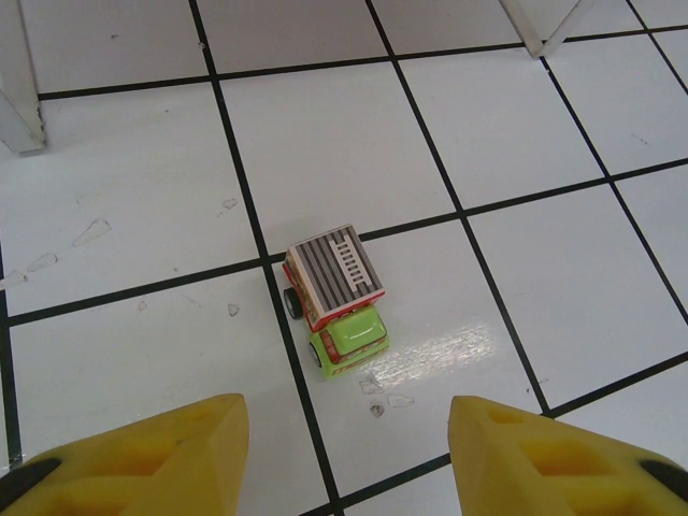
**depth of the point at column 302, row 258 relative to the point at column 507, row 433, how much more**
7.8 centimetres behind.

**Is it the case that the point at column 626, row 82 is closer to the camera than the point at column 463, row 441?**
no

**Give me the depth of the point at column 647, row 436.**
Around 19.1 centimetres.

